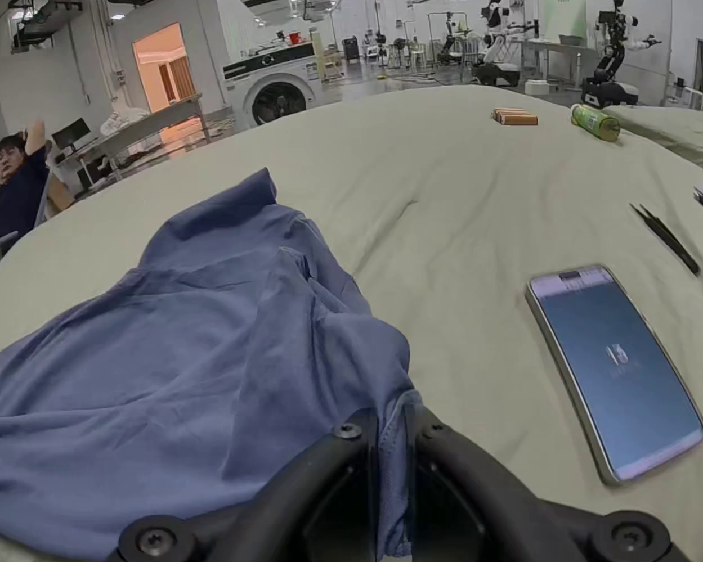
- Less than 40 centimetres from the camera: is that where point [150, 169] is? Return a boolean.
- False
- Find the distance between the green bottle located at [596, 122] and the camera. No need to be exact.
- The camera is 43 centimetres from the green bottle located at [596, 122].
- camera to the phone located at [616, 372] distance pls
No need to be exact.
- Estimated at 14 centimetres.
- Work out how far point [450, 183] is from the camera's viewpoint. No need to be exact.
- Roughly 36 centimetres.
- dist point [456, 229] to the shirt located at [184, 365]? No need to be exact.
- approx 25 centimetres
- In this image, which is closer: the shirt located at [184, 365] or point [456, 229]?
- the shirt located at [184, 365]
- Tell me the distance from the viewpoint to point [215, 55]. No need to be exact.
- About 506 centimetres.
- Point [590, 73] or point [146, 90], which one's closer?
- Point [590, 73] sits closer.
